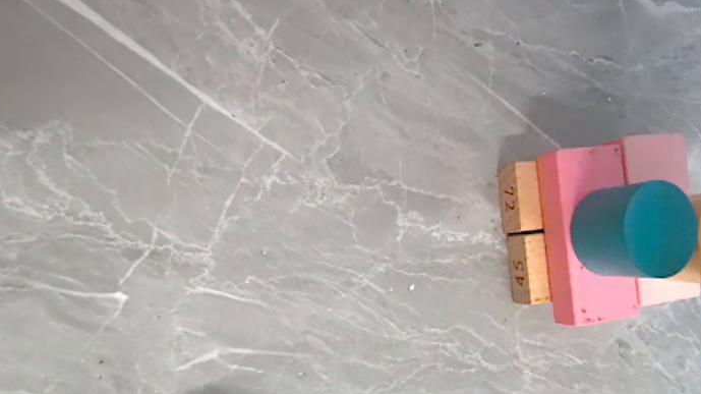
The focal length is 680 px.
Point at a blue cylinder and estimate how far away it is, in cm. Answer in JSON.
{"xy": [633, 231], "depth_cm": 21.9}
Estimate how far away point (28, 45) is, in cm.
21.5
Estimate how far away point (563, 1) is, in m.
0.284
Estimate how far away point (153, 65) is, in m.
0.228
